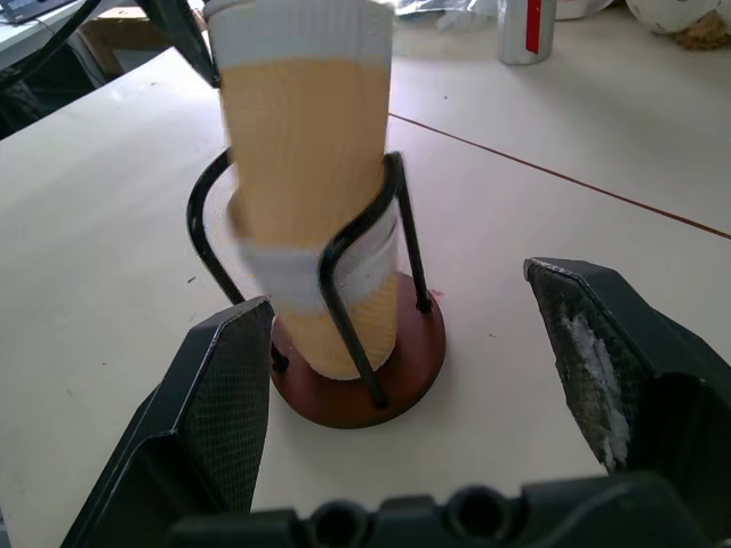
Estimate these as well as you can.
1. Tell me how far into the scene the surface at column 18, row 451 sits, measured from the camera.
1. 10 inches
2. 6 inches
1
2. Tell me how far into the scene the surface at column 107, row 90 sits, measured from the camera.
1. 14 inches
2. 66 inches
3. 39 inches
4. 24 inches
4
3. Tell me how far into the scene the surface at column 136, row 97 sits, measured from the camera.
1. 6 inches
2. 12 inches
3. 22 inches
3
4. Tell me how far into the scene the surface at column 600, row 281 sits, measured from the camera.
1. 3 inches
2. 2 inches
1
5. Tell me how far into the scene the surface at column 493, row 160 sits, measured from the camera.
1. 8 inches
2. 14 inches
2
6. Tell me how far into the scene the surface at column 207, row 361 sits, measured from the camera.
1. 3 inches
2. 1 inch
1
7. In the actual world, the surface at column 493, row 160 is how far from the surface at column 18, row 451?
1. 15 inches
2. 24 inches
1
